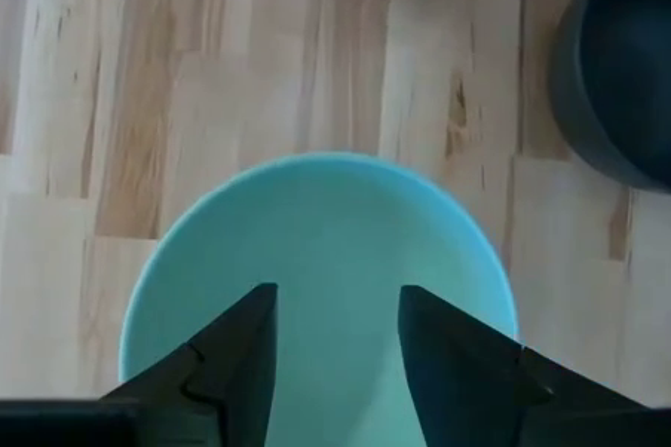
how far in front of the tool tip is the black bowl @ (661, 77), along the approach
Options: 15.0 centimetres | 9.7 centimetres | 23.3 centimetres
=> 23.3 centimetres
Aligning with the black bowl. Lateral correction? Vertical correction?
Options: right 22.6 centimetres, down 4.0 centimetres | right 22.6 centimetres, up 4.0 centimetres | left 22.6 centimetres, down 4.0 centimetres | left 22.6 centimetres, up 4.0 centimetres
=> right 22.6 centimetres, up 4.0 centimetres
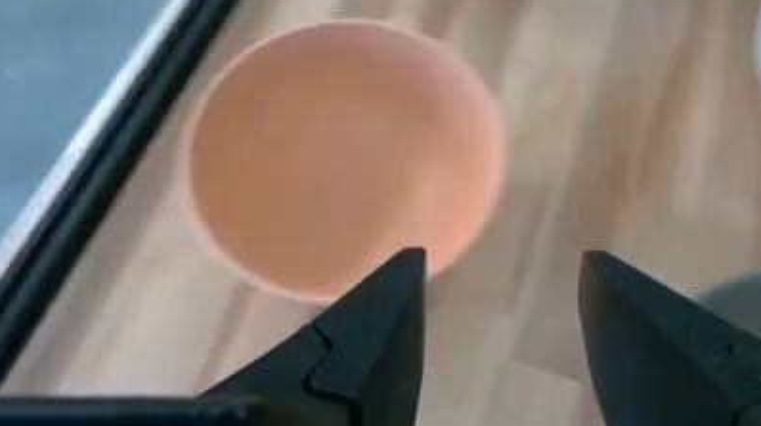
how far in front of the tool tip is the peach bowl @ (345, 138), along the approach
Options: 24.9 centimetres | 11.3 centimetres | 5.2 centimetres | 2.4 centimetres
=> 24.9 centimetres
